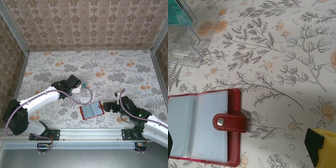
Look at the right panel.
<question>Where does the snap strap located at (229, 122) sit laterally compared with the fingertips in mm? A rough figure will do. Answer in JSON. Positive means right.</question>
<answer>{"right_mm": -11}</answer>
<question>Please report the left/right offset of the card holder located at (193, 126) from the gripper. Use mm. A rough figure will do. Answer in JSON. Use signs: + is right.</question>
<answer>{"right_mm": -67}</answer>
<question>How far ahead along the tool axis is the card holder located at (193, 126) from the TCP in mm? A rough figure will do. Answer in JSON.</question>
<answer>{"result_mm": 93}</answer>
